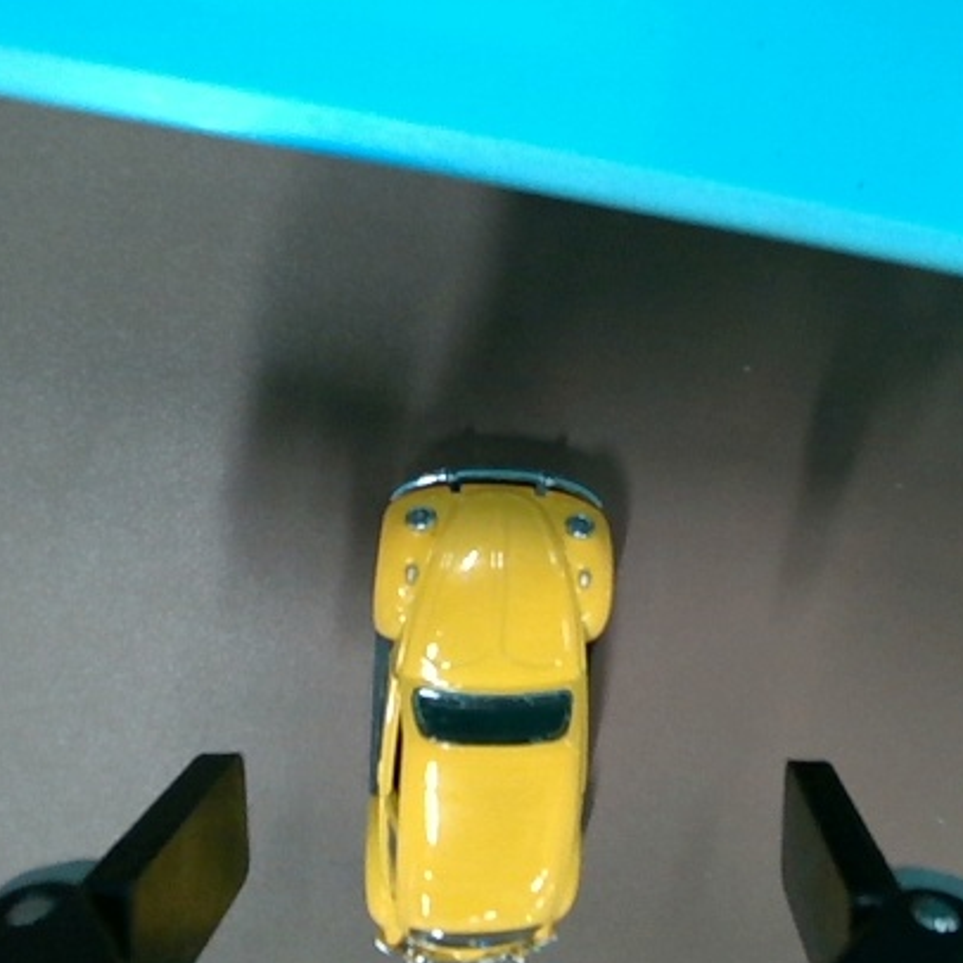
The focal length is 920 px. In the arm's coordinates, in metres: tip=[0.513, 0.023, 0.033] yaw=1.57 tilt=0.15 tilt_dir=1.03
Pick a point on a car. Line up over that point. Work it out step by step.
Car: at (487, 705)
Where the gripper would land: (517, 735)
Gap right in the image ≈ -0.006 m
Gap up in the image ≈ 0.006 m
Image right, in the arm's axes = (cos(yaw), sin(yaw)) = (cos(1.57), sin(1.57)) = (0.001, 1.000)
Image up, in the arm's axes = (-sin(yaw), cos(yaw)) = (-1.000, 0.001)
Move = gap right * image right + gap up * image up = -0.006 * (0.001, 1.000) + 0.006 * (-1.000, 0.001) = (-0.006, -0.006) m
New position = tip + move = (0.513, 0.023) + (-0.006, -0.006) = (0.507, 0.017) m
Distance to move = sqrt((-0.006)^2 + (-0.006)^2) = 0.008 m
Already lined up (within 0.02 m)? 0.008 < 0.02, so yes
